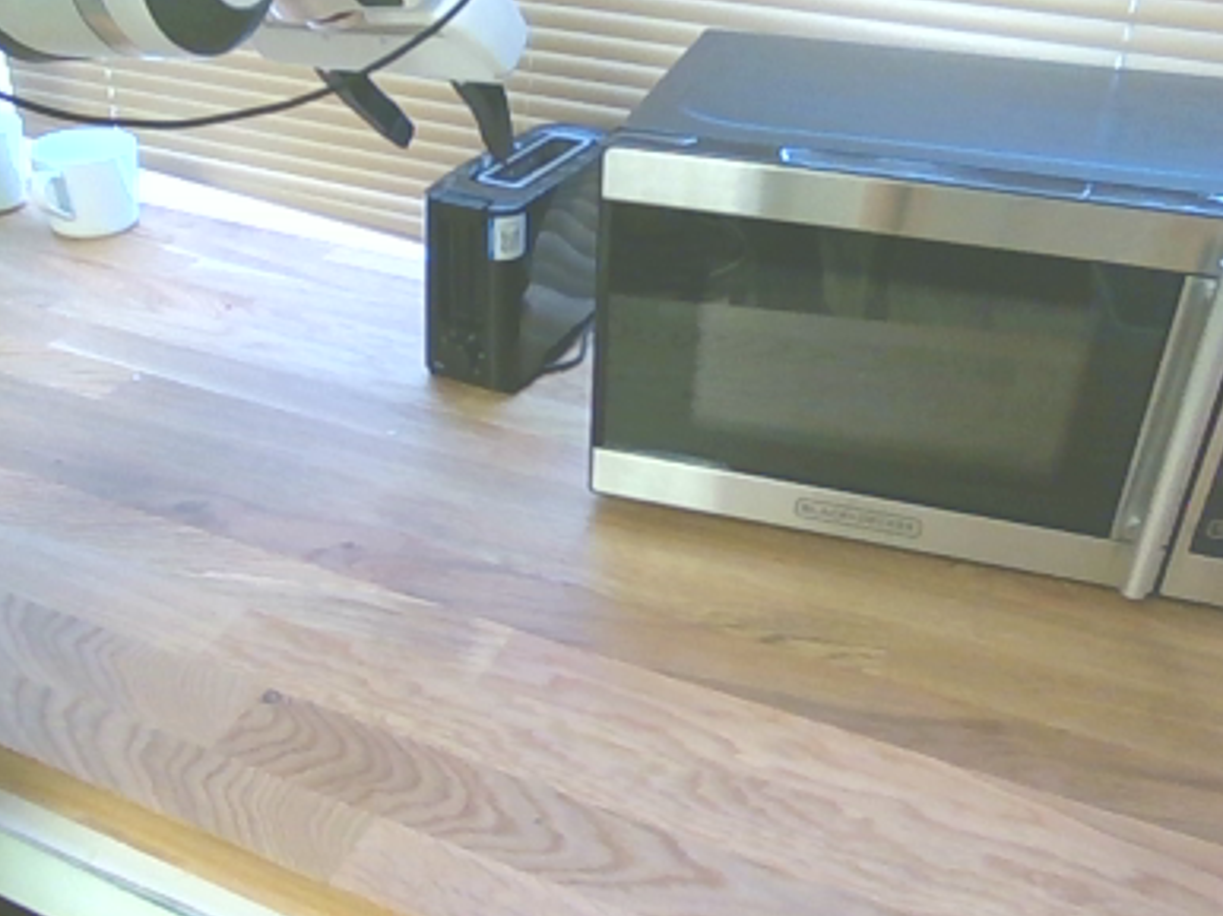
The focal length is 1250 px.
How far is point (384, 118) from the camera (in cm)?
85.6
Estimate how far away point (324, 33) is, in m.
0.764
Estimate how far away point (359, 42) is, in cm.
75.8
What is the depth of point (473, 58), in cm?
72.7
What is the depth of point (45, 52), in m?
0.656
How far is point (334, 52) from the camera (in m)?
0.780
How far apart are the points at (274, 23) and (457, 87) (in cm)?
12.1
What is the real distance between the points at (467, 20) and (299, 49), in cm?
15.4
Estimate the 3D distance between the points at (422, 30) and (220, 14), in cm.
16.1
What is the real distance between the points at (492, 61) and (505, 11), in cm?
2.9
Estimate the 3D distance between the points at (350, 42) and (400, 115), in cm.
11.1
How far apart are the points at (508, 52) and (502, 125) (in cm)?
9.8
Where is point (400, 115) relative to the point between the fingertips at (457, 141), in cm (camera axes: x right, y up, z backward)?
-4.0, 1.9, -0.4
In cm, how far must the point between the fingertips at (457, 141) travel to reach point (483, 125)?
6.1
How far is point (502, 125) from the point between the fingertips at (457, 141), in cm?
6.2
